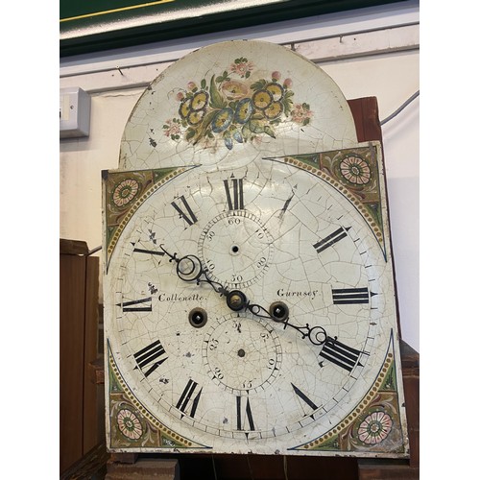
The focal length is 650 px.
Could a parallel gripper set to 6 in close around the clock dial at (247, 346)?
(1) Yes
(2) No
2
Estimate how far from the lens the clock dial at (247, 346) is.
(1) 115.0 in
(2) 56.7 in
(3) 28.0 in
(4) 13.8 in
3
